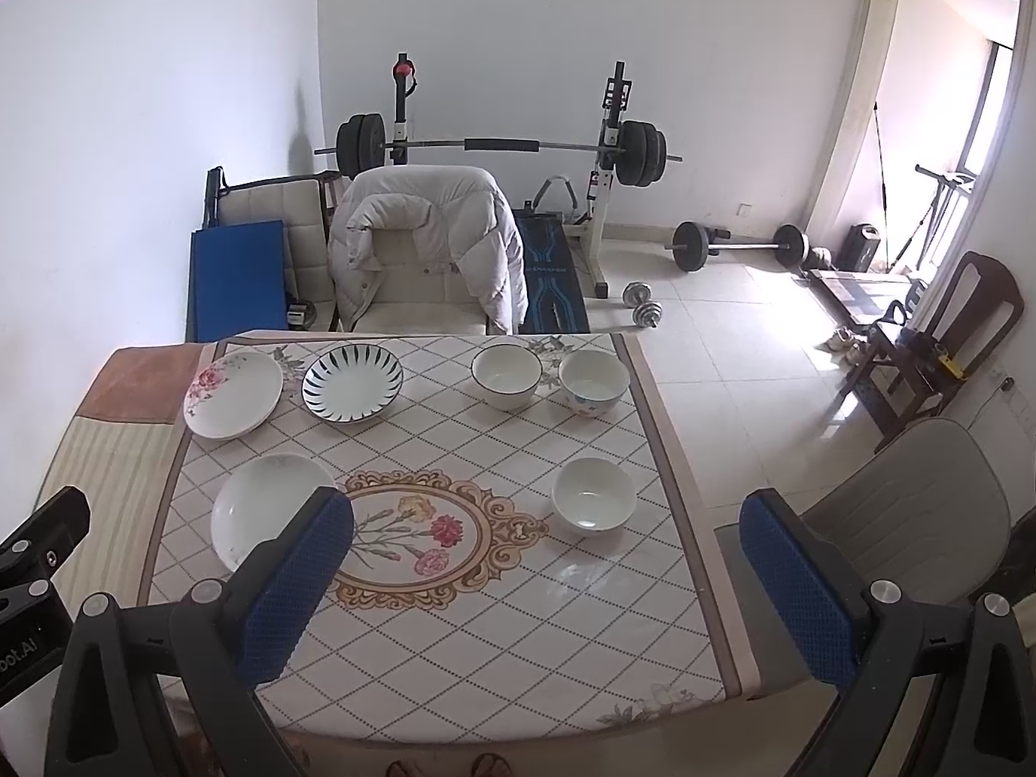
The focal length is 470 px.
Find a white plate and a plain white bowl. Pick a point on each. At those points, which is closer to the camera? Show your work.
White plate: at (233, 394), depth: about 71.2 cm
Plain white bowl: at (505, 371), depth: about 80.6 cm
Compare the depths: 71.2 < 80.6
Closer: white plate
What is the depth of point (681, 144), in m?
2.36
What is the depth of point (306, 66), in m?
1.69
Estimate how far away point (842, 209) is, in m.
2.60
